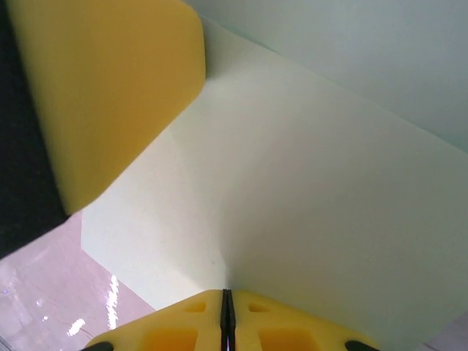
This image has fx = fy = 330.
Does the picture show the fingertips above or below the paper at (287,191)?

The fingertips appear below the paper at (287,191) in the picture.

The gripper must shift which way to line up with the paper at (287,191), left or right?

Right, that's it.

